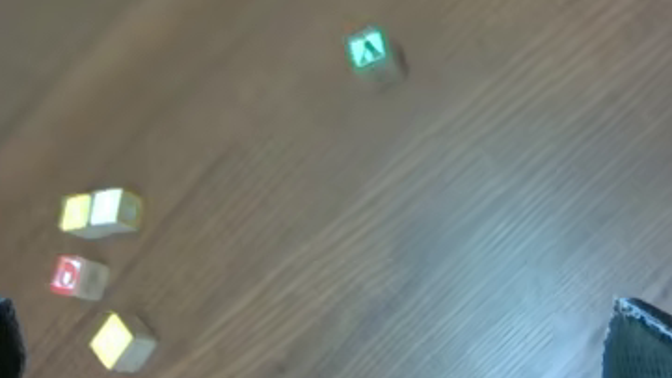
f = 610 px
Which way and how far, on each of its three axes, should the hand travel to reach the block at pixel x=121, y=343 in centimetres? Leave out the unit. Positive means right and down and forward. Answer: [-14.0, 27.0, 25.9]
